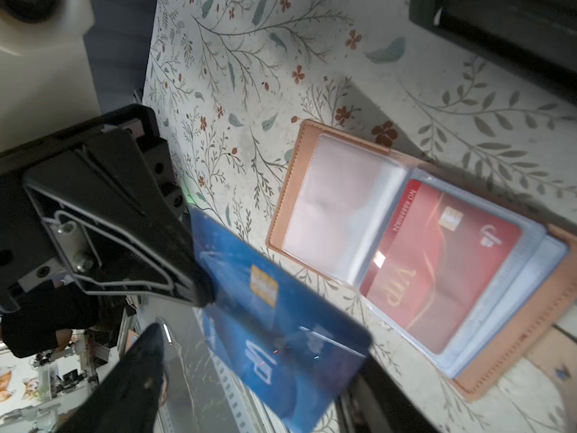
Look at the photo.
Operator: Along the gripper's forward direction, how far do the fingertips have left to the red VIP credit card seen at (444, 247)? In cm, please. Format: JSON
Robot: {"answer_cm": 6.4}
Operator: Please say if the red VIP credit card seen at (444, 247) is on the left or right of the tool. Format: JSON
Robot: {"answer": "right"}
